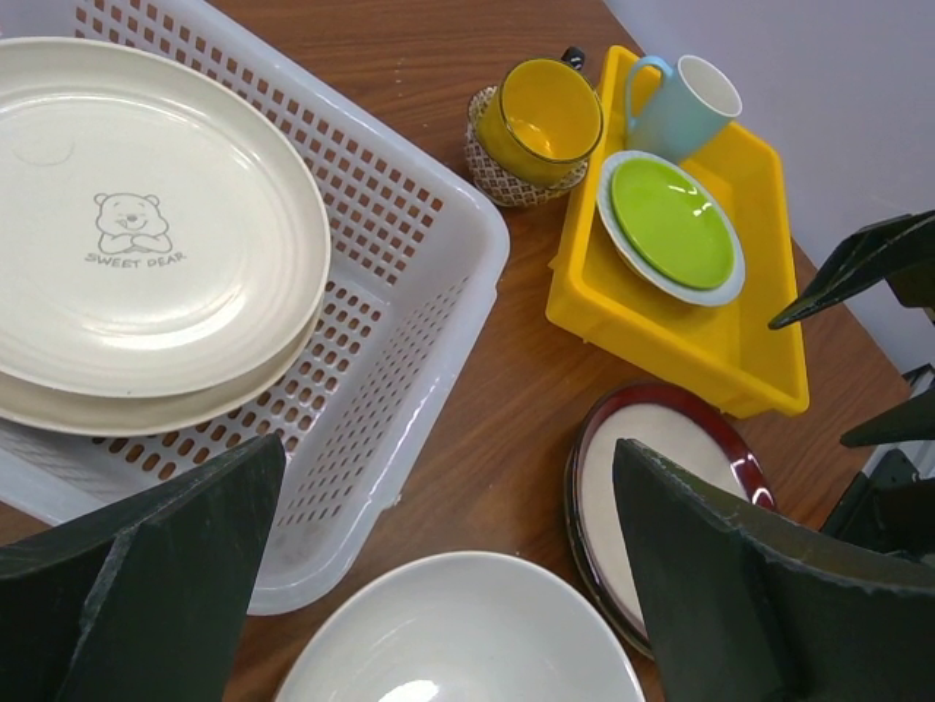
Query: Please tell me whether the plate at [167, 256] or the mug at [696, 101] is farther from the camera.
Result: The mug.
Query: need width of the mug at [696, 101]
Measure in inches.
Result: ~4.6 inches.
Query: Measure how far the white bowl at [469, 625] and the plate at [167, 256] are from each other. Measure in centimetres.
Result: ~24.8 centimetres.
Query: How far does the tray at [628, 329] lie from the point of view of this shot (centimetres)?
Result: ~43.7 centimetres.
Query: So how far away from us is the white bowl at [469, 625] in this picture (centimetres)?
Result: ~29.1 centimetres.
